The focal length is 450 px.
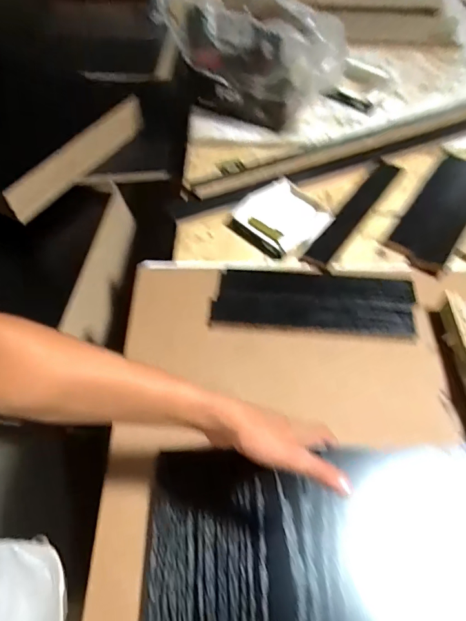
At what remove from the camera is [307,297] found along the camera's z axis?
667 millimetres

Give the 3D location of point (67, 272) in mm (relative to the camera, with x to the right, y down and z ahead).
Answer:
(-375, -86, 1020)

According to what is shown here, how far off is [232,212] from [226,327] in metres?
0.223

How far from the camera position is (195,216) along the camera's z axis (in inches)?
30.93

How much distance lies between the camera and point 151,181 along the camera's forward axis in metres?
1.011

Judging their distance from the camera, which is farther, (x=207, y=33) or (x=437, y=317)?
(x=207, y=33)

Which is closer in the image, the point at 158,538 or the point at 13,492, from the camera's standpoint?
the point at 158,538

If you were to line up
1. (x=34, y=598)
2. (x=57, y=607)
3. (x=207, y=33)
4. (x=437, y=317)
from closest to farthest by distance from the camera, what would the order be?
(x=34, y=598) → (x=57, y=607) → (x=437, y=317) → (x=207, y=33)

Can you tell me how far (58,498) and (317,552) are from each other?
102.8cm

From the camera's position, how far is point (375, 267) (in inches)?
28.86

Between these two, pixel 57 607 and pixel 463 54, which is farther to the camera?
pixel 463 54

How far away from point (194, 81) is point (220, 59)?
0.117 m

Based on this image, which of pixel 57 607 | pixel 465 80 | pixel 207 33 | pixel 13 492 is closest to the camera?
pixel 57 607

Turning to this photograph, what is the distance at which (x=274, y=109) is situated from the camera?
941 millimetres

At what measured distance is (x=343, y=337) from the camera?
0.643 m

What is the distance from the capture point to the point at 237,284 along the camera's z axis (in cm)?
69.5

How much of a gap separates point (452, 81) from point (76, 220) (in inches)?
34.99

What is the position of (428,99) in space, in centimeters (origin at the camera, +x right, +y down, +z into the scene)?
(44.0, -47.4, 101.1)

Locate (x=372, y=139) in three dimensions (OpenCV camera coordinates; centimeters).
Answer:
(27.1, -33.3, 87.4)

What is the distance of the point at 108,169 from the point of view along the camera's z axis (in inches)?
39.26

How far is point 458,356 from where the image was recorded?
0.615 metres

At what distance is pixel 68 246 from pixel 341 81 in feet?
2.204

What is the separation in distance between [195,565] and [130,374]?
23.8 centimetres
